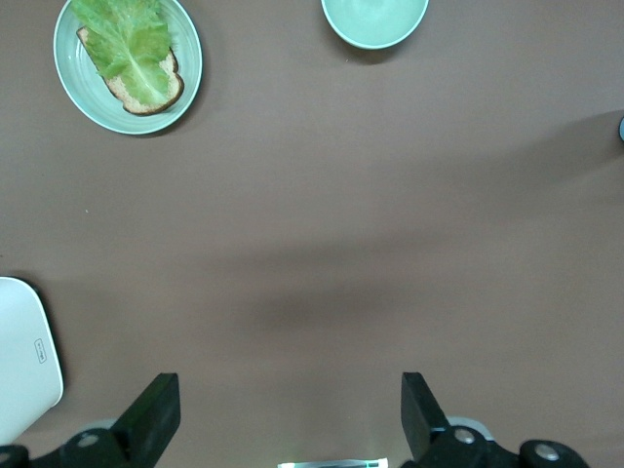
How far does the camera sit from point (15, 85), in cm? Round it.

Roughly 54 cm.

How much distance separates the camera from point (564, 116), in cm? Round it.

Roughly 54 cm.

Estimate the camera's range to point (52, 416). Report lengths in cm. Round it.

Roughly 65 cm.

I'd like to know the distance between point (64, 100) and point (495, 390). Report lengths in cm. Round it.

Roughly 81 cm.

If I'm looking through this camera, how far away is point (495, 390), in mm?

Roughly 635 mm.

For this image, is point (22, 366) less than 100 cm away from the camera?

Yes.

